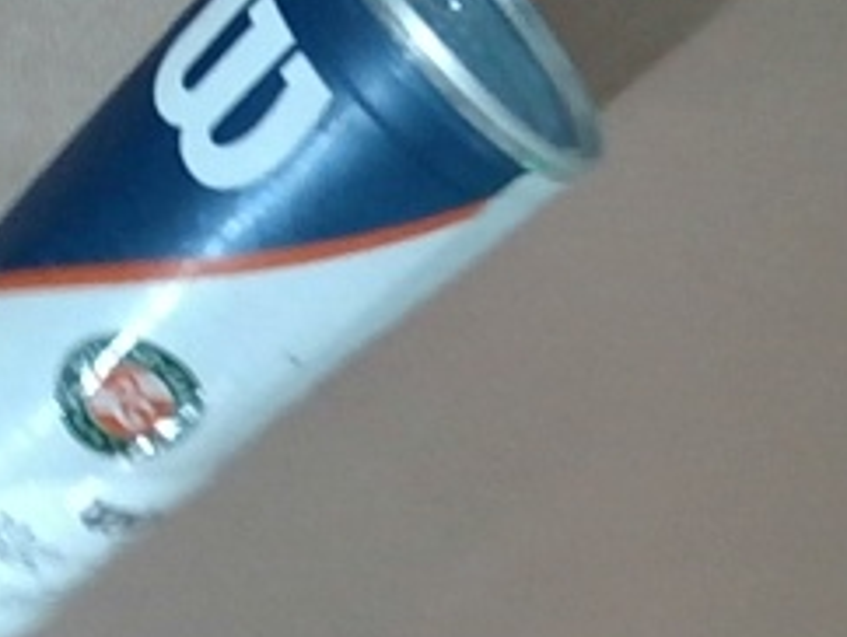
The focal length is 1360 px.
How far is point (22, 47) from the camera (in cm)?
30.5
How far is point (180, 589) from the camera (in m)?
0.390
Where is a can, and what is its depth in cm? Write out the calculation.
Position in the image: (173, 264)
Opposite edges: (38, 177), (276, 414)
Apparent span = √((276 - 38)² + (414 - 177)²) = 336 px
Actual span ≈ 6.5 cm
Distance from the camera = focal length × actual span / apparent span = 1360 × 6.5 / 336 = 26.3 cm
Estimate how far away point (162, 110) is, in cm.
24.3
